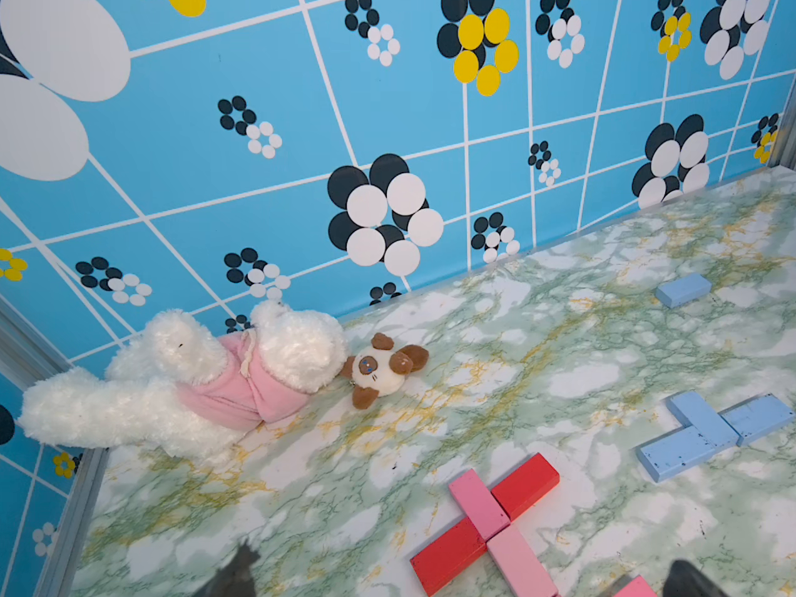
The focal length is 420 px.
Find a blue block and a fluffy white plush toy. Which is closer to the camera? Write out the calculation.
Blue block: at (678, 292), depth ≈ 54.3 cm
Fluffy white plush toy: at (186, 391), depth ≈ 40.0 cm
Depths: 40.0 < 54.3
Closer: fluffy white plush toy
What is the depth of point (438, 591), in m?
0.35
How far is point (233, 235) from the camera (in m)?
0.54
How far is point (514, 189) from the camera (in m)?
0.65
